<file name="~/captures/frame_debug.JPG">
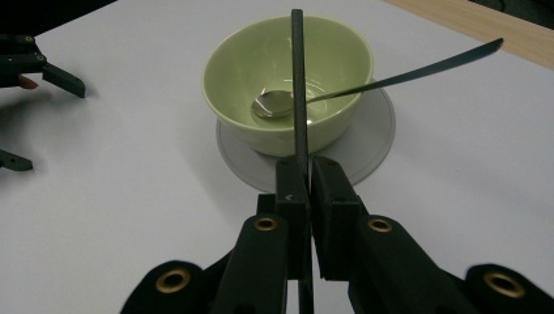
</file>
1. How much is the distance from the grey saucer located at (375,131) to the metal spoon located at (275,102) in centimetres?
approx. 9.0 cm
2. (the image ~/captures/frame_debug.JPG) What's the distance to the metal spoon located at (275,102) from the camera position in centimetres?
approx. 25.0 cm
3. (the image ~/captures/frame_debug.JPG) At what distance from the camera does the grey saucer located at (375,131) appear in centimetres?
approx. 24.1 cm
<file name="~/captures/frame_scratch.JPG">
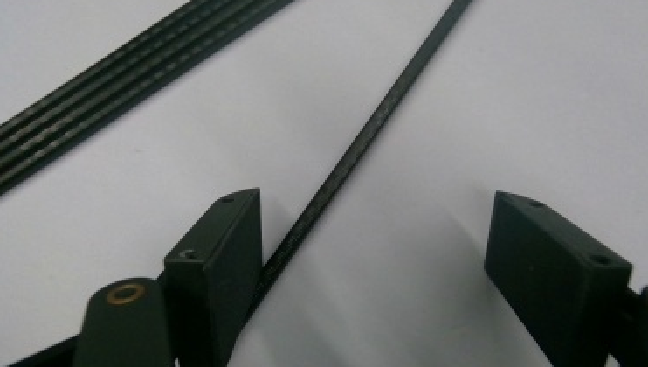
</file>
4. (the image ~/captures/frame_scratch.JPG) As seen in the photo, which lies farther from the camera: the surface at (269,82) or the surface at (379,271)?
the surface at (269,82)
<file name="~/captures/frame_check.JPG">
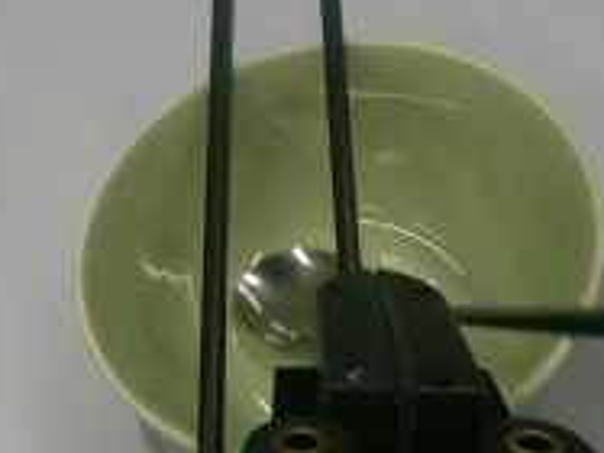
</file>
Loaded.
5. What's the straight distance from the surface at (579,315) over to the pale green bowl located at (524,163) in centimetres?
approx. 5.8 cm
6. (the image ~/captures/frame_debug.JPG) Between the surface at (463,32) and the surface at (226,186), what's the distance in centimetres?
approx. 33.2 cm
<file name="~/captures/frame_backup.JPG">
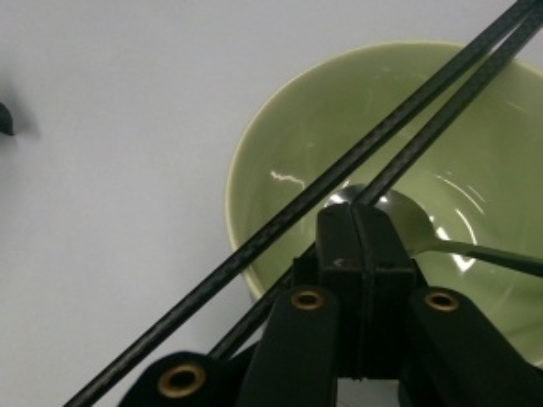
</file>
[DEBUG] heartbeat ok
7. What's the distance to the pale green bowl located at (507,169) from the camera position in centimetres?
approx. 15.1 cm
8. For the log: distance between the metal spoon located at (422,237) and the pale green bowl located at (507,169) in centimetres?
approx. 4.3 cm
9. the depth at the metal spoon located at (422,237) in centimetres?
approx. 16.2 cm
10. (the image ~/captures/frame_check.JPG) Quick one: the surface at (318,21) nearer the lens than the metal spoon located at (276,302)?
no
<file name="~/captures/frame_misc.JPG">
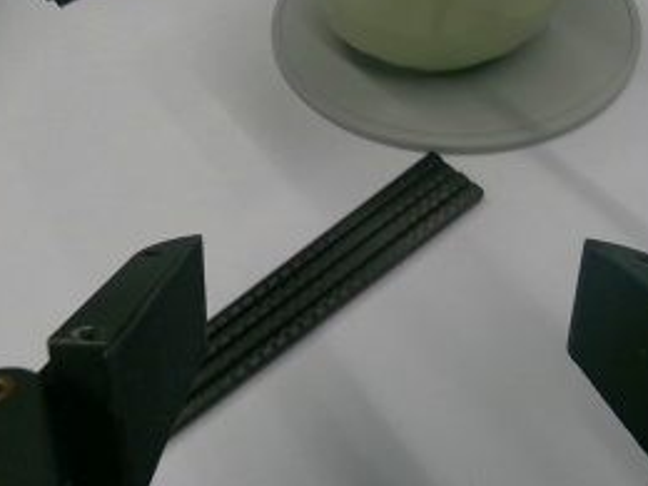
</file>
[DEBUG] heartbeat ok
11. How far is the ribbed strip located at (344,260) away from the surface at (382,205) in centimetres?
approx. 2.5 cm
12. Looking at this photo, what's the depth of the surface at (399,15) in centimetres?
approx. 17.4 cm
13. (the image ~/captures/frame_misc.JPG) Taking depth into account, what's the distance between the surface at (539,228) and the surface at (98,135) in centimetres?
approx. 17.5 cm
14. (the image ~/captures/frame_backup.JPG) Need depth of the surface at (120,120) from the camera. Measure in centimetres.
approx. 25.4 cm
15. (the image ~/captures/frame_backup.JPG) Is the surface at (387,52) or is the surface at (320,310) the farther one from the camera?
the surface at (387,52)
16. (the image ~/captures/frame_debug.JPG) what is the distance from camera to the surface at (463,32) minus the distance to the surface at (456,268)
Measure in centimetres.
approx. 15.5 cm
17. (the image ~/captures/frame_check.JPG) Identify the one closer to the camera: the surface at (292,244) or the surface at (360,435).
the surface at (360,435)
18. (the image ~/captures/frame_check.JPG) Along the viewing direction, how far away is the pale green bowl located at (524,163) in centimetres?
approx. 18.4 cm
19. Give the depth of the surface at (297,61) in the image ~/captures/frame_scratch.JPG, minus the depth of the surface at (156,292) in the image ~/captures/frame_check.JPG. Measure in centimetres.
-6.1 cm
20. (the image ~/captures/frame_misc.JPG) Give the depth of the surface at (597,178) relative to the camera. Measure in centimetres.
approx. 19.1 cm
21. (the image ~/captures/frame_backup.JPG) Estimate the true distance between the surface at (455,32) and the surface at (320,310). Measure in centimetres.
approx. 24.5 cm
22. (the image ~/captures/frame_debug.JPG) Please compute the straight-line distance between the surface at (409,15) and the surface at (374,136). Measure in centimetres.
approx. 19.1 cm
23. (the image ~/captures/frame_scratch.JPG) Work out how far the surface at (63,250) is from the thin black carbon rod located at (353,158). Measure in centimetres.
approx. 8.9 cm
